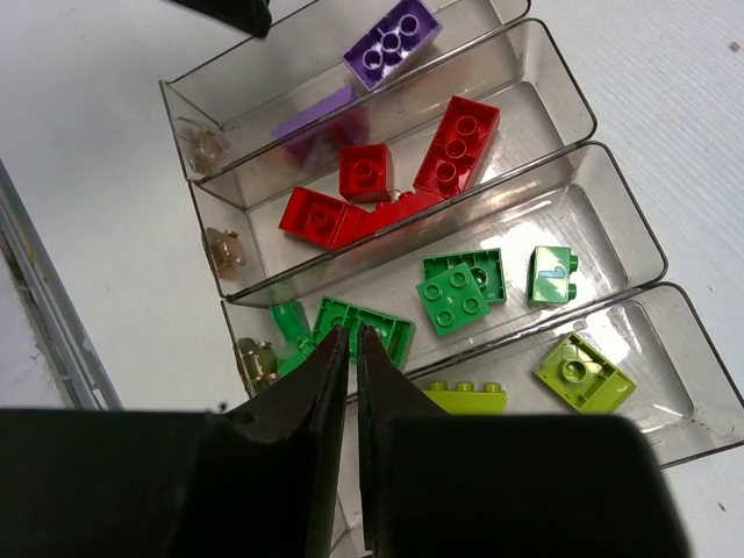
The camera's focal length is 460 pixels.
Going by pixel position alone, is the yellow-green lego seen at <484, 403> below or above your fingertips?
below
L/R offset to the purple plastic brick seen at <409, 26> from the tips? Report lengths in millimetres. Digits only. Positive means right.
30
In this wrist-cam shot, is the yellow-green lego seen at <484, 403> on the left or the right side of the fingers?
right
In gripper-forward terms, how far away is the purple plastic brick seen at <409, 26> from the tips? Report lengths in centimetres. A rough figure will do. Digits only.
25
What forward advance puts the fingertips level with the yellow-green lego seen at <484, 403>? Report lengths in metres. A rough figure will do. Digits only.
0.03
